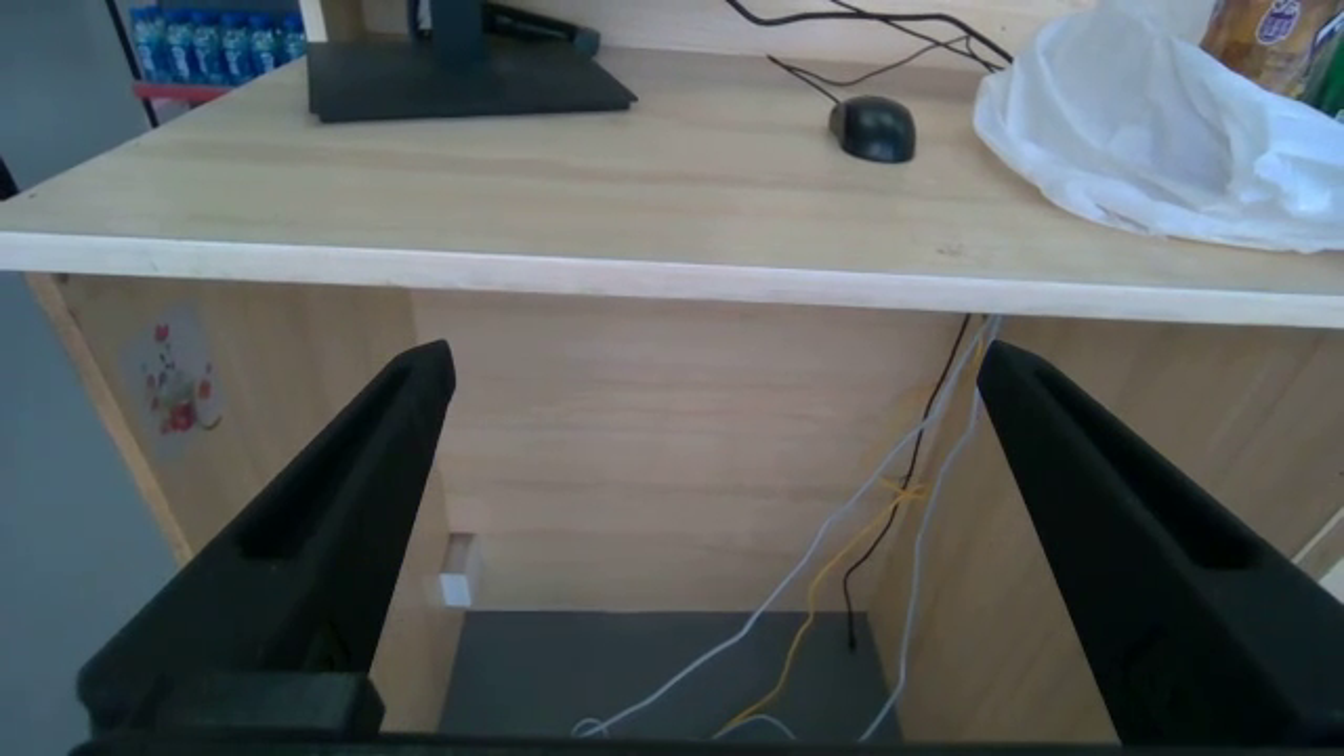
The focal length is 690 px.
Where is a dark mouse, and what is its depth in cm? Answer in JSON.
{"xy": [870, 118], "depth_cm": 45.3}
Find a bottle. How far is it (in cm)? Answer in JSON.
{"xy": [206, 49], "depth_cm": 152.7}
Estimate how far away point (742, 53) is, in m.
0.67
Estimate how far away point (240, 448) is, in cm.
50.7
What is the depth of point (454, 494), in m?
1.06
